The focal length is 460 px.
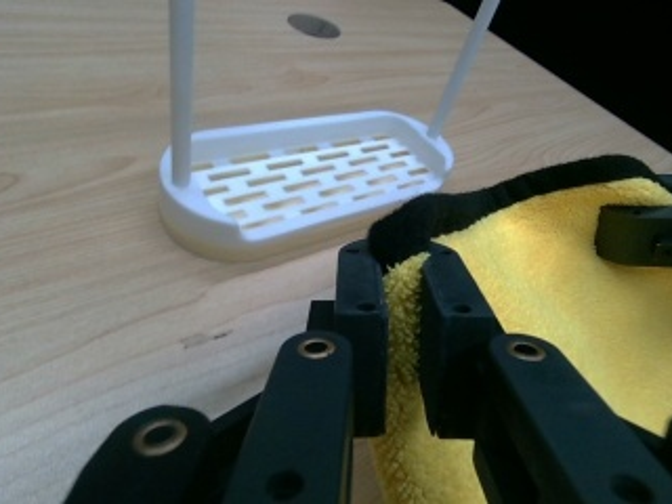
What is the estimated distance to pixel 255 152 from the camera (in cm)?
24.2

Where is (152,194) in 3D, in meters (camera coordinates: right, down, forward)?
(-0.089, -0.028, 0.223)

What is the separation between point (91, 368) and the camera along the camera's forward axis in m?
0.160

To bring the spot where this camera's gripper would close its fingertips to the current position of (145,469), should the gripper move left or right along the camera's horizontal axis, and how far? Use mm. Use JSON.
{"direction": "left", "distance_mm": 35}

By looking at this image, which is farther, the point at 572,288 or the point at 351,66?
the point at 351,66

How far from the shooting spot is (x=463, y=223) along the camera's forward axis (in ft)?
0.482

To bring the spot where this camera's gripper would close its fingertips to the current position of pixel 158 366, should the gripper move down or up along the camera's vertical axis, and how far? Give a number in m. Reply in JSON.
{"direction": "down", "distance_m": 0.034}

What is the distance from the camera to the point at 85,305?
175 millimetres

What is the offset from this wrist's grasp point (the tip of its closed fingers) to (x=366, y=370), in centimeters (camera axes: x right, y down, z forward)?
(-0.8, 1.3, -3.4)

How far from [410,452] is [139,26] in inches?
13.85

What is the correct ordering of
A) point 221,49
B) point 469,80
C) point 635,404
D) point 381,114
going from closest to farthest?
point 635,404 < point 381,114 < point 221,49 < point 469,80

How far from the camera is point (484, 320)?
77mm

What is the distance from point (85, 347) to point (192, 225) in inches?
2.39

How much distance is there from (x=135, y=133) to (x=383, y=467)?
0.224 m

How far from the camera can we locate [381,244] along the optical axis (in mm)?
109

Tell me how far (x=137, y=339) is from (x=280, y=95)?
20.6 cm

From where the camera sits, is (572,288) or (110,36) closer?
(572,288)

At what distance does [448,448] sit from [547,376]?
1.78 inches

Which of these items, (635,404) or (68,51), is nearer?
(635,404)

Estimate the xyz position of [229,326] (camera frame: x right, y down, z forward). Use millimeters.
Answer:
(-42, 30, 184)

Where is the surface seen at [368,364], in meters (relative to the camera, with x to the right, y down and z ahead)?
(0.006, 0.020, 0.079)

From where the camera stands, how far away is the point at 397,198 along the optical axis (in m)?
0.244

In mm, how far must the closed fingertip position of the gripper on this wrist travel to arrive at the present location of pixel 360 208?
121

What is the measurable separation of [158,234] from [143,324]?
4.8 cm

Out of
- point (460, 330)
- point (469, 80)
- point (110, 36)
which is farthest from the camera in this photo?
point (469, 80)

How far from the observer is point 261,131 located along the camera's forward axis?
9.31 inches

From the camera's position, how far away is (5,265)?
178mm
